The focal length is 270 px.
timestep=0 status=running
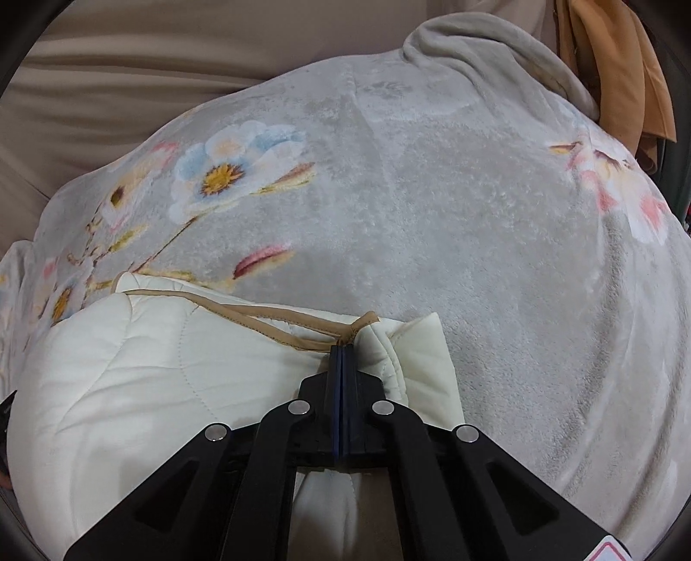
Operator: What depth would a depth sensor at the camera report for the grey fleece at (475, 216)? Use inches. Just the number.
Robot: 6.3
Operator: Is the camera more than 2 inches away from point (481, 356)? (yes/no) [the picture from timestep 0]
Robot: yes
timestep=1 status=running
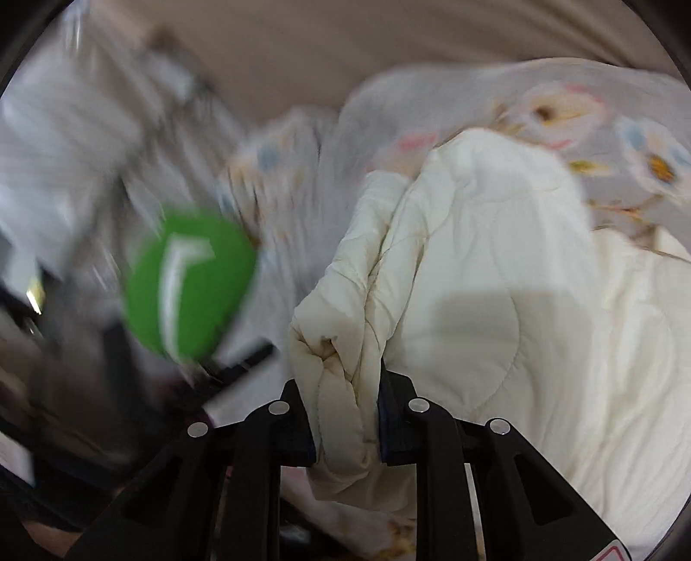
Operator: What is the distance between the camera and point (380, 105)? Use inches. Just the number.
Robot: 19.6
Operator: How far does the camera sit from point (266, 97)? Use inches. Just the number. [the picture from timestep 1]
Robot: 23.2
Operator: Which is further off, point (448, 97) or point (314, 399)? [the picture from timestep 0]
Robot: point (448, 97)
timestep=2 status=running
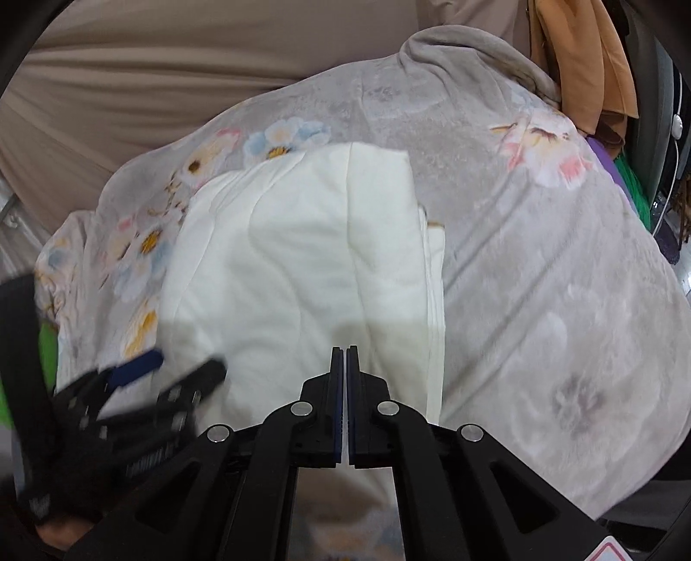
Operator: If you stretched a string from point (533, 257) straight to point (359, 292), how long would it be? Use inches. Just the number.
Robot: 8.2
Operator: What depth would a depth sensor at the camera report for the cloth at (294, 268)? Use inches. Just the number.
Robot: 6.3
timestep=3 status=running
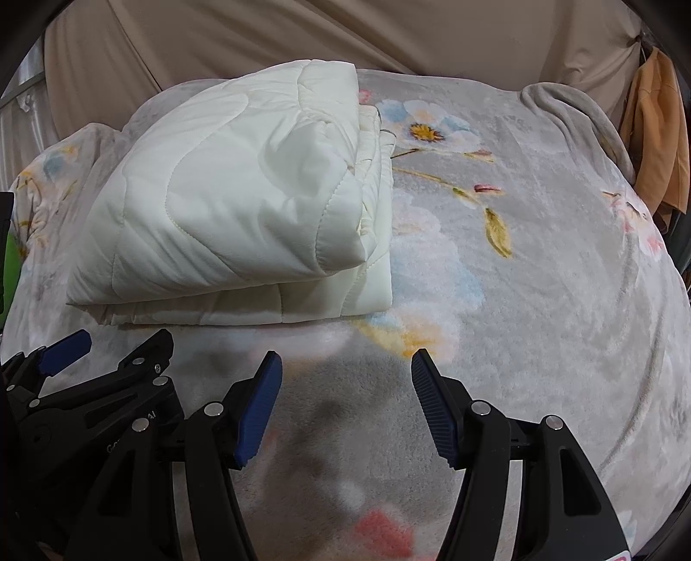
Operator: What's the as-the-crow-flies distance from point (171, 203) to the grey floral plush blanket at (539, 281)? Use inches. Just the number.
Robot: 10.9
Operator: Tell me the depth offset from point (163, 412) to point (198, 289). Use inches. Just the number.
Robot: 1.4
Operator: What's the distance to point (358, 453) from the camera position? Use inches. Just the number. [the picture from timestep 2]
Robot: 2.5
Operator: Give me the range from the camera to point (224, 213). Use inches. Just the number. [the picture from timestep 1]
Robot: 24.6
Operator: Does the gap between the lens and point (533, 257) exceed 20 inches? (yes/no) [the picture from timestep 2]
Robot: no
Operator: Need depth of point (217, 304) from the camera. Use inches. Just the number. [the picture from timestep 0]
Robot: 6.0
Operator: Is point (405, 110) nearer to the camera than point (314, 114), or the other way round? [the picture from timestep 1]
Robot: point (405, 110)
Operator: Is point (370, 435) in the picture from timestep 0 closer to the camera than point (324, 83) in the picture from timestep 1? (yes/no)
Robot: yes
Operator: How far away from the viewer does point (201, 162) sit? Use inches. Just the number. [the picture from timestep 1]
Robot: 23.4
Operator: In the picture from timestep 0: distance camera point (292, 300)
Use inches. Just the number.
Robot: 5.9
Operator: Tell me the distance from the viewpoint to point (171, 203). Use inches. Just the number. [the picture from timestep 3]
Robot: 4.2
